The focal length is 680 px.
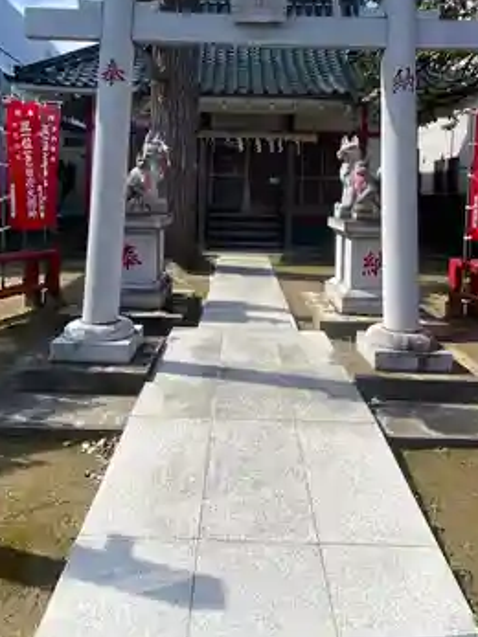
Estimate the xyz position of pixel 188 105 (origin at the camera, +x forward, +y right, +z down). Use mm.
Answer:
(11549, -901, -3783)

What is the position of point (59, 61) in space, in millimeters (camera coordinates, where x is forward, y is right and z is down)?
(15446, -4314, -6165)

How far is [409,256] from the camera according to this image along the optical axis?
6092mm

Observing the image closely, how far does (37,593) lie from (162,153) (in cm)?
652

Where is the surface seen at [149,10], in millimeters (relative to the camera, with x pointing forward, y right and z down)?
(5711, -803, -2765)

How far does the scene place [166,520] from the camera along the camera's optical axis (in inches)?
147

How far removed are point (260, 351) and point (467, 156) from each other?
1189 centimetres

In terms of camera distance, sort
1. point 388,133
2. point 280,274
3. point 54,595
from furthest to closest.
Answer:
point 280,274, point 388,133, point 54,595

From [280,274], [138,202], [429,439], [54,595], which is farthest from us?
[280,274]

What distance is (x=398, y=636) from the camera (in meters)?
2.89

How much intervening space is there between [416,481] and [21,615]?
2417 mm

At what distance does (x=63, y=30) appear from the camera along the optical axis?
5850mm

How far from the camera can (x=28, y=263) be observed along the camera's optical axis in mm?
8987

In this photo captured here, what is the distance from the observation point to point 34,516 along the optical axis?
382cm

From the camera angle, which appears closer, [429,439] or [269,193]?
[429,439]

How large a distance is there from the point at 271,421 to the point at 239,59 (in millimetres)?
12581

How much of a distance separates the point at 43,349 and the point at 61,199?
12.5 metres

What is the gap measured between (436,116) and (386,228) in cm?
898

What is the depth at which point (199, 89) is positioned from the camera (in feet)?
42.5

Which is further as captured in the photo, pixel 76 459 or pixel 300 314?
pixel 300 314

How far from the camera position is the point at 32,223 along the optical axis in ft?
28.9

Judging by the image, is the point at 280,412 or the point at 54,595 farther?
the point at 280,412

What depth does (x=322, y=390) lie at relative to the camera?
19.1 feet
